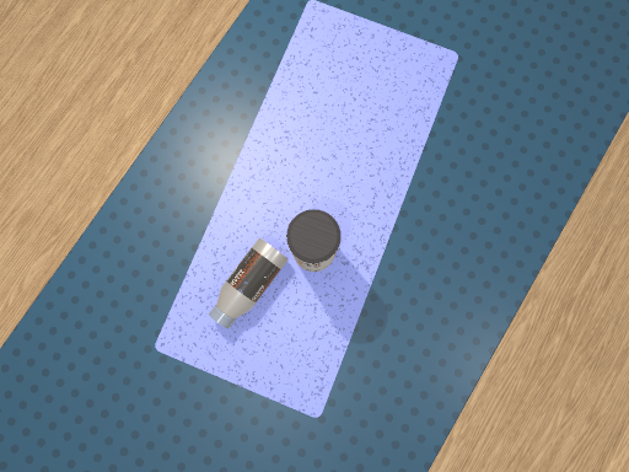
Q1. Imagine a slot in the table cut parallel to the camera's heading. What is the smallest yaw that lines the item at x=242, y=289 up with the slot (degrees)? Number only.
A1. 37

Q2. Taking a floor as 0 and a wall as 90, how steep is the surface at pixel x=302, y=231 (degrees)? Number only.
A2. 0

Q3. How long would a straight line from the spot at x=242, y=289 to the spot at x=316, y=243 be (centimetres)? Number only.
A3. 13.0

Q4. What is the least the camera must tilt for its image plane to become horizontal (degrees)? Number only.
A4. 8

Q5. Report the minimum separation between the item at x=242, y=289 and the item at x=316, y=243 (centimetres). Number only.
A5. 0.7

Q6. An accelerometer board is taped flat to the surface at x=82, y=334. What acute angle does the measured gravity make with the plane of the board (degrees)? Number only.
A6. 90

